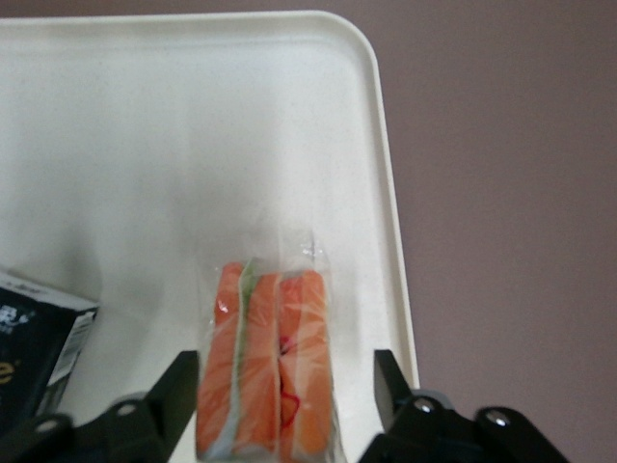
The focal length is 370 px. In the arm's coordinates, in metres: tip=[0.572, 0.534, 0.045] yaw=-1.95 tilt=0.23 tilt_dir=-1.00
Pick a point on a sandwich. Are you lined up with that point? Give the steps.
Sandwich: pixel (265, 338)
Going straight down, the gripper lands at: (289, 359)
Error right in the picture ≈ -0.010 m
Error up in the picture ≈ 0.011 m
Picture right, in the arm's axes = (cos(yaw), sin(yaw)) = (cos(-1.95), sin(-1.95)) = (-0.370, -0.929)
Picture up, in the arm's axes = (-sin(yaw), cos(yaw)) = (0.929, -0.370)
Move = error right × picture right + error up × picture up = -0.010 × (-0.370, -0.929) + 0.011 × (0.929, -0.370) = (0.014, 0.005) m
Goal = tip + move = (0.572, 0.534) + (0.014, 0.005) = (0.586, 0.539) m
Distance to move = √(0.014² + 0.005²) = 0.015 m
Lined up (within 0.02 m)? 0.015 < 0.02, so yes
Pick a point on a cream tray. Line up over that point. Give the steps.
Cream tray: pixel (194, 116)
Going straight down, the gripper lands at: (289, 359)
Error right in the picture ≈ -0.048 m
Error up in the picture ≈ 0.122 m
Picture right, in the arm's axes = (cos(yaw), sin(yaw)) = (cos(-1.95), sin(-1.95)) = (-0.370, -0.929)
Picture up, in the arm's axes = (-sin(yaw), cos(yaw)) = (0.929, -0.370)
Move = error right × picture right + error up × picture up = -0.048 × (-0.370, -0.929) + 0.122 × (0.929, -0.370) = (0.131, -0.001) m
Goal = tip + move = (0.572, 0.534) + (0.131, -0.001) = (0.703, 0.533) m
Distance to move = √(0.131² + (-0.001)²) = 0.131 m
Lined up before moving (within 0.02 m)? 0.131 ≥ 0.02, so no
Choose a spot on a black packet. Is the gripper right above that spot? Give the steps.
Black packet: pixel (39, 338)
Going straight down, the gripper lands at: (289, 359)
Error right in the picture ≈ -0.109 m
Error up in the picture ≈ 0.009 m
Picture right, in the arm's axes = (cos(yaw), sin(yaw)) = (cos(-1.95), sin(-1.95)) = (-0.370, -0.929)
Picture up, in the arm's axes = (-sin(yaw), cos(yaw)) = (0.929, -0.370)
Move = error right × picture right + error up × picture up = -0.109 × (-0.370, -0.929) + 0.009 × (0.929, -0.370) = (0.049, 0.098) m
Goal = tip + move = (0.572, 0.534) + (0.049, 0.098) = (0.621, 0.632) m
Distance to move = √(0.049² + 0.098²) = 0.110 m
Lined up (within 0.02 m)? 0.110 ≥ 0.02, so no
